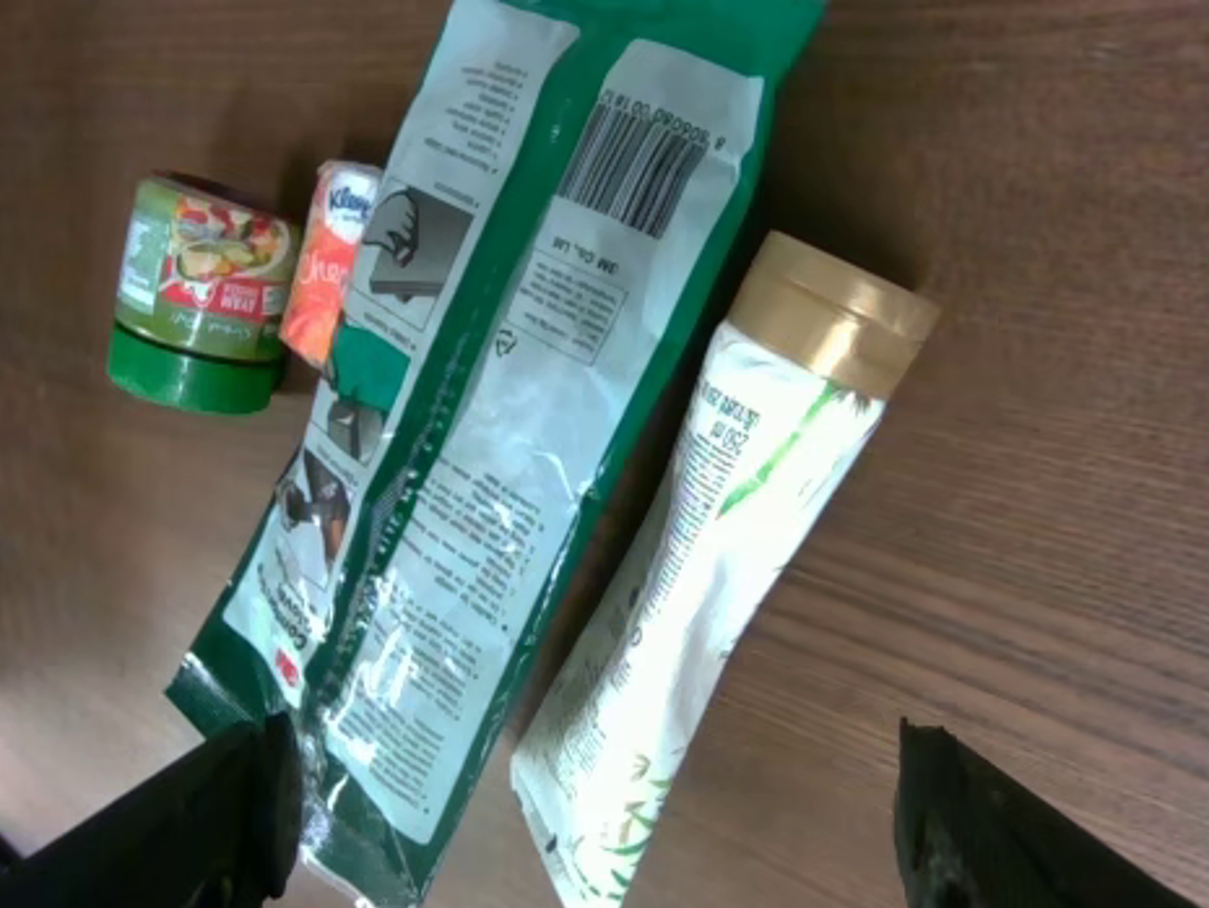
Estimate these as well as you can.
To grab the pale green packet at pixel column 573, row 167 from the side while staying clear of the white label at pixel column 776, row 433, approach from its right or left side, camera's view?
Left
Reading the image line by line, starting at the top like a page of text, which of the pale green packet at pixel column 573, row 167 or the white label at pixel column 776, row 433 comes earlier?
The pale green packet
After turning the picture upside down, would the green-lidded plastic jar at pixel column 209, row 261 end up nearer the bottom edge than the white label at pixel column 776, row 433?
Yes
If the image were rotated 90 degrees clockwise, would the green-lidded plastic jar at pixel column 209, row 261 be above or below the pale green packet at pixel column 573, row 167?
Above
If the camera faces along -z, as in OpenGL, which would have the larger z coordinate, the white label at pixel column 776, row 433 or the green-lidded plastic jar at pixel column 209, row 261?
The white label
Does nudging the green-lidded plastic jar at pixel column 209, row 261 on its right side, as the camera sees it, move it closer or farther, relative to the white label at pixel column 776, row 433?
Farther
